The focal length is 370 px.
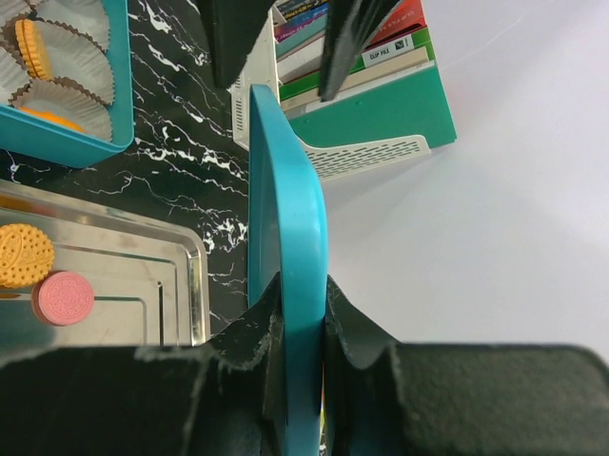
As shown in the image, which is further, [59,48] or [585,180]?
[585,180]

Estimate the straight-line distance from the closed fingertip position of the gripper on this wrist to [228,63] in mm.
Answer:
151

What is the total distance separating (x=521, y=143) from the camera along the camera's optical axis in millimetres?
640

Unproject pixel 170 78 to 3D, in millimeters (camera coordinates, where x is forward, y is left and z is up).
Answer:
(492, 183, 205)

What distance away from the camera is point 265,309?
0.336 feet

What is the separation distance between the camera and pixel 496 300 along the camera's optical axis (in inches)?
23.98

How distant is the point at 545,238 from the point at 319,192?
2.064ft

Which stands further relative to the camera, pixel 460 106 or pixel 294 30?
pixel 460 106

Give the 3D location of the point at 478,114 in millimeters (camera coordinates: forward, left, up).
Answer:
(684, -314, 218)

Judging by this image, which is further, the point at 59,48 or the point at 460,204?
the point at 460,204

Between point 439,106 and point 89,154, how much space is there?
47.9 centimetres

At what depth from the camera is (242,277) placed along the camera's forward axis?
21.48 inches

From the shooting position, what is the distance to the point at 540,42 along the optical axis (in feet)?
2.161

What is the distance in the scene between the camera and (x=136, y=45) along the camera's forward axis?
17.65 inches

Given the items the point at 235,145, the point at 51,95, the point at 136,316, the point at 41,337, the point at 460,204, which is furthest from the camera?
the point at 460,204

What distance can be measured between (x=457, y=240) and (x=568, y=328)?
21.0 cm

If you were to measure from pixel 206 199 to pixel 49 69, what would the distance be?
9.19 inches

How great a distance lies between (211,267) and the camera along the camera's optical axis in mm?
490

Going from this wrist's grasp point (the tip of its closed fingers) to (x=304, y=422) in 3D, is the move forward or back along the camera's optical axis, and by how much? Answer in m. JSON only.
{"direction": "back", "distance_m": 0.043}

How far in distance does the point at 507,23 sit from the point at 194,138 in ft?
2.032

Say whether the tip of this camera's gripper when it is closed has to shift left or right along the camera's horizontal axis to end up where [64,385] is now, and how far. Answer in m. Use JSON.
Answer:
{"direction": "left", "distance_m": 0.020}

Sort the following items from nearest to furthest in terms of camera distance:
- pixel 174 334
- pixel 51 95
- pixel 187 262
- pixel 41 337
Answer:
pixel 41 337
pixel 51 95
pixel 174 334
pixel 187 262

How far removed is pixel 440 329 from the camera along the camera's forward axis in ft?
2.103

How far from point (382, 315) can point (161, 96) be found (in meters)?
0.511

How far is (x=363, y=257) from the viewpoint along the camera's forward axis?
2.399 feet

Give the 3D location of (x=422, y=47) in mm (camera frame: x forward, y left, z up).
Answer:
(497, -154, 249)

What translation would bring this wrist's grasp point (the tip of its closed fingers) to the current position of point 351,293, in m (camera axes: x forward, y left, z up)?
(0.579, -0.086, -0.100)
